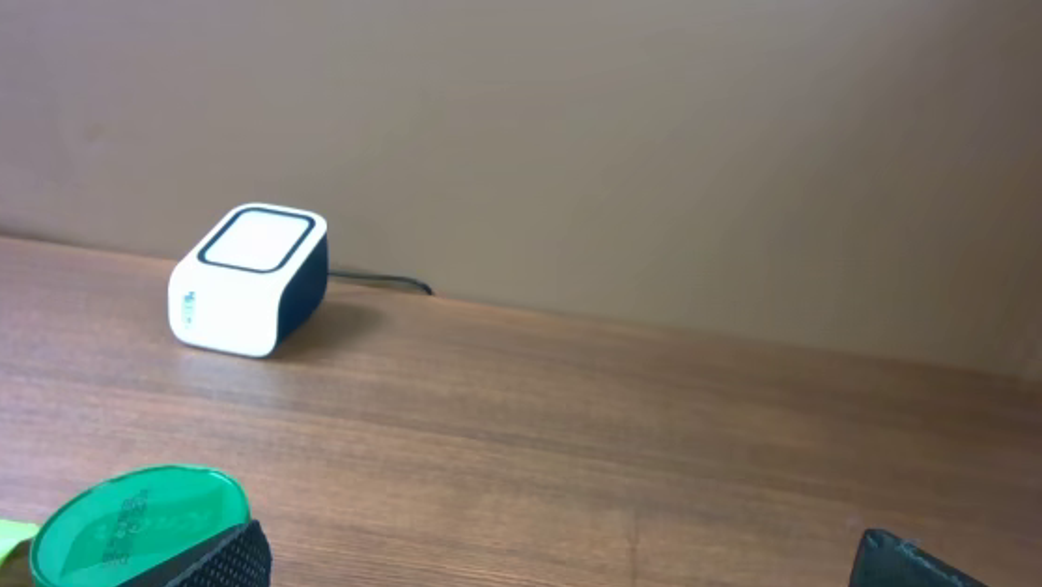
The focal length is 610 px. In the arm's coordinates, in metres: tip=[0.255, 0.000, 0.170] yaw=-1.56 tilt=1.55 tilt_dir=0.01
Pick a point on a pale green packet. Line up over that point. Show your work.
Pale green packet: pixel (2, 535)
Going straight down, the gripper lands: below the image
Offset right in the image ≈ -0.233 m
Offset up in the image ≈ 0.133 m
Image right, in the arm's axes = (cos(yaw), sin(yaw)) = (cos(-1.56), sin(-1.56)) = (0.011, -1.000)
Image up, in the arm's axes = (-sin(yaw), cos(yaw)) = (1.000, 0.011)
Move = offset right × image right + offset up × image up = -0.233 × (0.011, -1.000) + 0.133 × (1.000, 0.011) = (0.130, 0.234) m
Target = tip + move = (0.255, 0.000) + (0.130, 0.234) = (0.385, 0.234) m
Distance to move = √(0.130² + 0.234²) = 0.268 m
Lined up before moving (within 0.02 m)? 0.268 ≥ 0.02, so no
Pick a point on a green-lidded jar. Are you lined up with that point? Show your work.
Green-lidded jar: pixel (161, 507)
Going straight down, the gripper lands: below the image
Offset right in the image ≈ -0.135 m
Offset up in the image ≈ 0.099 m
Image right, in the arm's axes = (cos(yaw), sin(yaw)) = (cos(-1.56), sin(-1.56)) = (0.011, -1.000)
Image up, in the arm's axes = (-sin(yaw), cos(yaw)) = (1.000, 0.011)
Move = offset right × image right + offset up × image up = -0.135 × (0.011, -1.000) + 0.099 × (1.000, 0.011) = (0.098, 0.136) m
Target = tip + move = (0.255, 0.000) + (0.098, 0.136) = (0.353, 0.136) m
Distance to move = √(0.098² + 0.136²) = 0.168 m
Lined up (within 0.02 m)? 0.168 ≥ 0.02, so no
